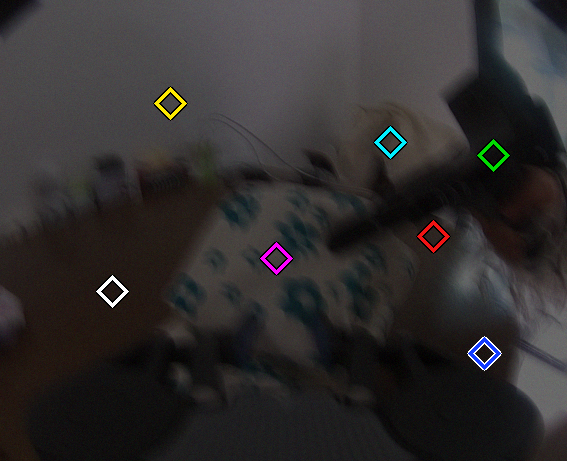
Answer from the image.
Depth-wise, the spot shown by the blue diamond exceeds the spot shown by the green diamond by 7 centimetres.
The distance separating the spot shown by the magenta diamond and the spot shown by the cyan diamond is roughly 78 centimetres.
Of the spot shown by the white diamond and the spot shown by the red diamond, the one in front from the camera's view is the spot shown by the white diamond.
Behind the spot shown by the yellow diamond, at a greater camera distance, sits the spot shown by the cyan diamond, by 19 centimetres.
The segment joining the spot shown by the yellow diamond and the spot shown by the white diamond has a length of 56 centimetres.
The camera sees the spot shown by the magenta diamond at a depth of 17 centimetres.
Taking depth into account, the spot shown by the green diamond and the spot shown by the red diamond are 31 centimetres apart.
